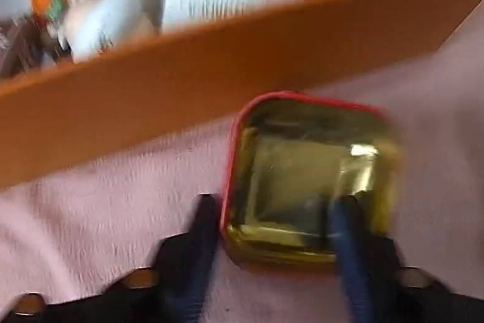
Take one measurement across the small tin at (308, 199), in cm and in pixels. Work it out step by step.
Physical span ~ 5.1 cm
Edges: (300, 266), (322, 100)
Apparent span = sqrt((322 - 300)**2 + (266 - 100)**2) = 167 px
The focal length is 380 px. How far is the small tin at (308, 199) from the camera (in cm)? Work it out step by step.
Depth = focal length * physical span / apparent span = 380 * 5.1 / 167 = 11.6 cm
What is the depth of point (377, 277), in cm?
7.6
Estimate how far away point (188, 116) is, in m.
0.139
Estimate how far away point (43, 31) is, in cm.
13.5
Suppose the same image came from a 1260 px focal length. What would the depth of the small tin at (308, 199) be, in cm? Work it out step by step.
Depth = focal length * physical span / apparent span = 1260 * 5.1 / 167 = 38.5 cm
